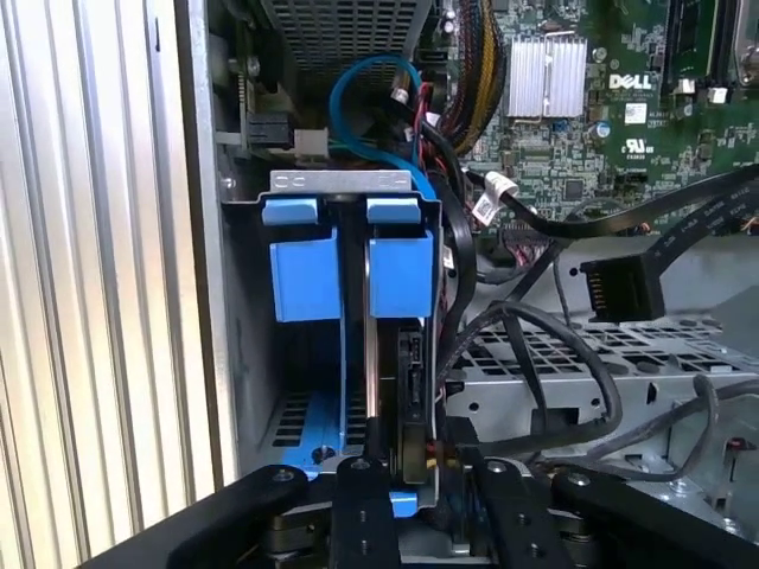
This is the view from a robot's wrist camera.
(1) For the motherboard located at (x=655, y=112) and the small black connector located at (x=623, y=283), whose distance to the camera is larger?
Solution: the motherboard
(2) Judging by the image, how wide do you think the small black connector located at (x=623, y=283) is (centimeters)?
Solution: 1.4 cm
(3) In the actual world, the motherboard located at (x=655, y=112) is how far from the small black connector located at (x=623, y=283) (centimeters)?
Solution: 24.0 cm
